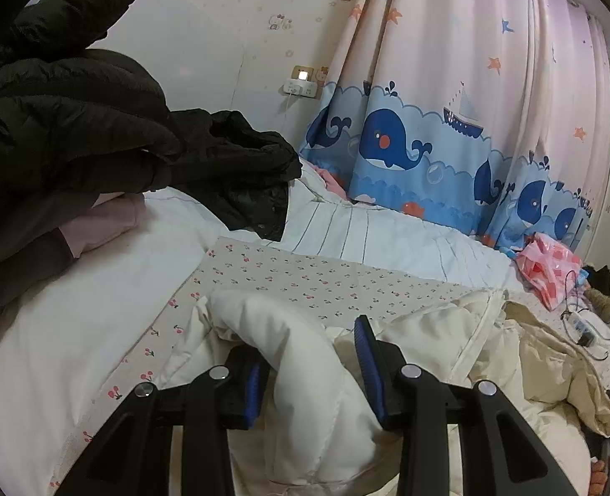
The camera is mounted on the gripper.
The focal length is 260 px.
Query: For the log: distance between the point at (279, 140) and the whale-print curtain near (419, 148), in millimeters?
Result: ~582 mm.
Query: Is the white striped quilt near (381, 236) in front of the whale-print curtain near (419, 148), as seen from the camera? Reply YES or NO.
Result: YES.
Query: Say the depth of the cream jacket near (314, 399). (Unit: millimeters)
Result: ~70 mm.
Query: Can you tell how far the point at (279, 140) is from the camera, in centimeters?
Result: ~61.6 cm.
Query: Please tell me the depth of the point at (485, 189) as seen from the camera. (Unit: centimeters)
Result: ~91.2 cm.
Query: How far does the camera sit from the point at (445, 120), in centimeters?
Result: ~81.7 cm.
